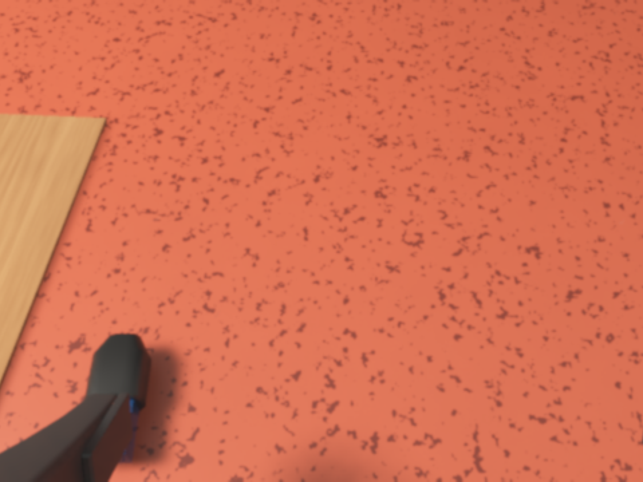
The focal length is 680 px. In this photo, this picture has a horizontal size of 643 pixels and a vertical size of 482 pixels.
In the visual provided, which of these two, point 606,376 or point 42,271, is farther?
point 42,271

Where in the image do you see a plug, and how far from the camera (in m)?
(122, 374), 0.185 m

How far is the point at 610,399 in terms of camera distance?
188 millimetres

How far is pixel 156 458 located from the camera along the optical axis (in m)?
0.183

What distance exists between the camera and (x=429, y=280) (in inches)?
8.46

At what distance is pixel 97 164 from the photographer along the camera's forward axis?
0.251 meters

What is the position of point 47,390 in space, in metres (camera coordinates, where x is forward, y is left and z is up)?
(0.196, 0.078, -0.042)

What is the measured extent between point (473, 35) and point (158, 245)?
0.164 metres

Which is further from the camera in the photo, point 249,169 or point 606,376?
point 249,169

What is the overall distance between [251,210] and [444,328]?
7.8 centimetres

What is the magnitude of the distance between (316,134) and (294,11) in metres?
0.080

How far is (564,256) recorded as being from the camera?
21.9 cm

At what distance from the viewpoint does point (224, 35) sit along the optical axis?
0.296m

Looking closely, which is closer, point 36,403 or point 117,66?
point 36,403

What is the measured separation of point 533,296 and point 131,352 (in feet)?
0.397

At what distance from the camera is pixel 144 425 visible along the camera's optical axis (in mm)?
189

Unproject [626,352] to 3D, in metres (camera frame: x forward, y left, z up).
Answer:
(0.197, -0.090, -0.033)

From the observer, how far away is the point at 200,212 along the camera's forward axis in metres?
0.235
